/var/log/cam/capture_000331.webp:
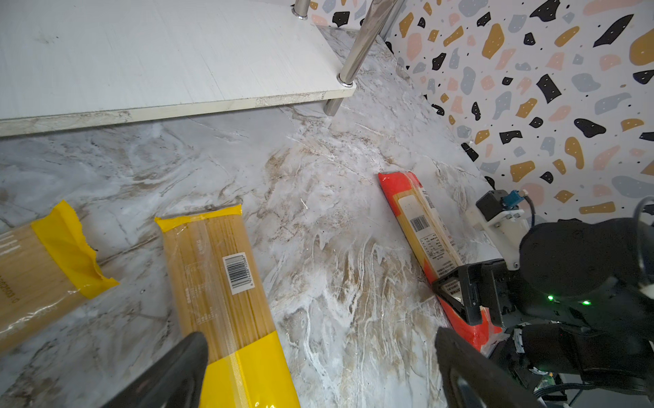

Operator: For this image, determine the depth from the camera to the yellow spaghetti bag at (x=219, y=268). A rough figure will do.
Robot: The camera is 0.24 m from the yellow spaghetti bag at (x=219, y=268).
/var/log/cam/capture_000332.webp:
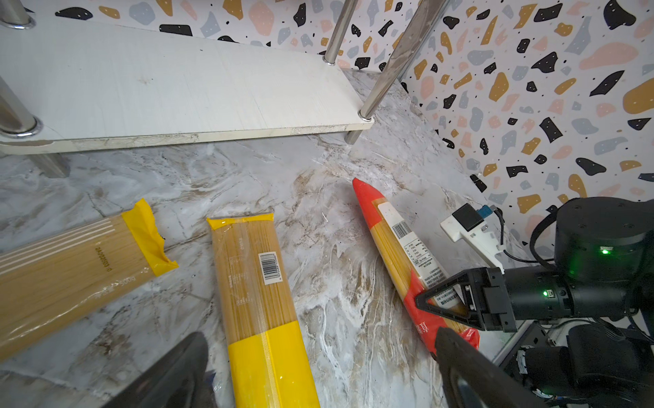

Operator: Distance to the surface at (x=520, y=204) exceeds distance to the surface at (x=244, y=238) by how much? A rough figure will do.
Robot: About 0.32 m.
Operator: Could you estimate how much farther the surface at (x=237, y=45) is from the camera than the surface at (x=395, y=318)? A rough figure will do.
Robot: Roughly 0.06 m farther from the camera.
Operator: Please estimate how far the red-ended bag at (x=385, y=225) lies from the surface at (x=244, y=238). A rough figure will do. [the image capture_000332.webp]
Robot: It's about 0.21 m.
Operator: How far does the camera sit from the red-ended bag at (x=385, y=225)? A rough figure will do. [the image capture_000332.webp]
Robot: I'd say 0.36 m.
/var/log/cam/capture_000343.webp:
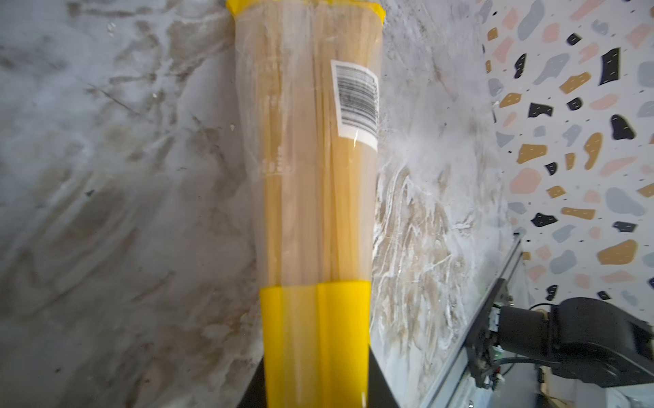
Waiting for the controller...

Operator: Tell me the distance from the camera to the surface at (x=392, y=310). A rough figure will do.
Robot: 0.21 m, roughly.
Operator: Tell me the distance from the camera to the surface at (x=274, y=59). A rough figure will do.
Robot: The depth is 0.09 m.
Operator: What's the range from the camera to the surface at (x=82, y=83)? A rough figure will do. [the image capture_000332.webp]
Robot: Roughly 0.26 m from the viewpoint.
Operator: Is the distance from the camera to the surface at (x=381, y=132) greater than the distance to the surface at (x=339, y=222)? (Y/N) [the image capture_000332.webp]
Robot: Y
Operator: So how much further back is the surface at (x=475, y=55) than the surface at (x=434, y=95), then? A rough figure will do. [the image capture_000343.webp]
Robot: Approximately 0.14 m.
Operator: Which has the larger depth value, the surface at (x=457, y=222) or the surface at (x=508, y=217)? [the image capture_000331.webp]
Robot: The surface at (x=457, y=222), by depth.
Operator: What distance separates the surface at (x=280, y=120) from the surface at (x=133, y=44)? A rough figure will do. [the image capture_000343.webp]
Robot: The distance is about 0.08 m.
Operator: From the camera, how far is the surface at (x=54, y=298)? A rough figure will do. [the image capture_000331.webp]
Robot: I'd say 0.18 m.
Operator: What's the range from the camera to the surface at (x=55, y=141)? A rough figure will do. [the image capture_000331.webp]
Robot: Looks like 0.25 m.
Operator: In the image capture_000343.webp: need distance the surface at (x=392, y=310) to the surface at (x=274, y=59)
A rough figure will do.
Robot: Straight line: 0.20 m.
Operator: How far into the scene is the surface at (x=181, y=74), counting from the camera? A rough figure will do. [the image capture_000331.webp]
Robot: It's about 0.27 m away.
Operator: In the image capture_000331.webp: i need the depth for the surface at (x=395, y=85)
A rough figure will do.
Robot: Roughly 0.59 m.
